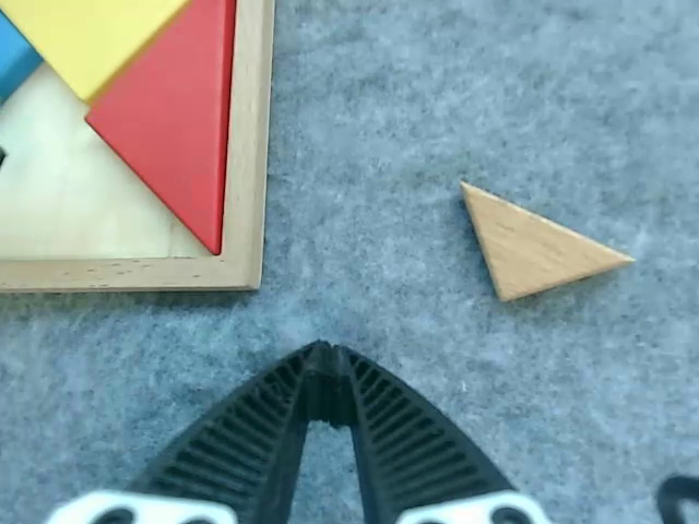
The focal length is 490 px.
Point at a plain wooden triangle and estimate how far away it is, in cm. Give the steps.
Position in the image: (530, 248)
Edges: (512, 299), (548, 219)
Apparent span = √((548 − 512)² + (299 − 219)²) = 88 px
Real span ≈ 2.2 cm
Distance from the camera = focal length × real span ÷ apparent span = 490 × 2.2 ÷ 88 = 12.2 cm
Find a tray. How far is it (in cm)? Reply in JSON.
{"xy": [258, 164], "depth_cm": 14.9}
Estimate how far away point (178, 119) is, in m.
0.154
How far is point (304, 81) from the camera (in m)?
0.157
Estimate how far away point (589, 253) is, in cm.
12.3
